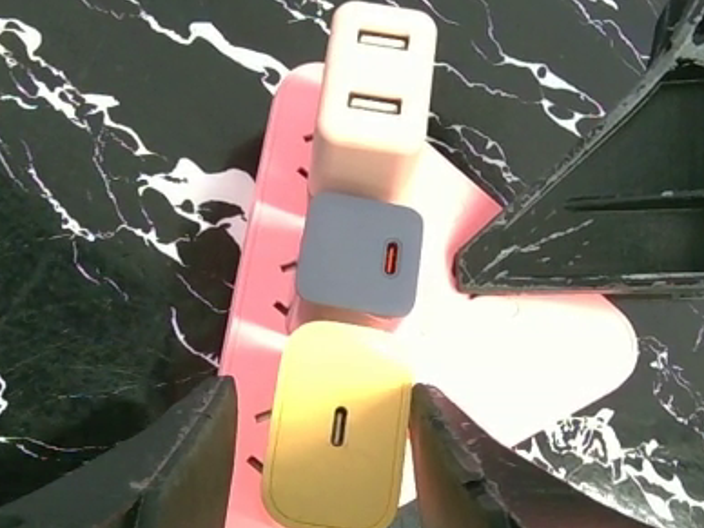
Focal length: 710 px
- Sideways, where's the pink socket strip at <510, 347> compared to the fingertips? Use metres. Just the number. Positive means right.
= 0.052
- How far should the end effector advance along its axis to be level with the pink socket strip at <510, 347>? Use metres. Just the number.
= 0.038
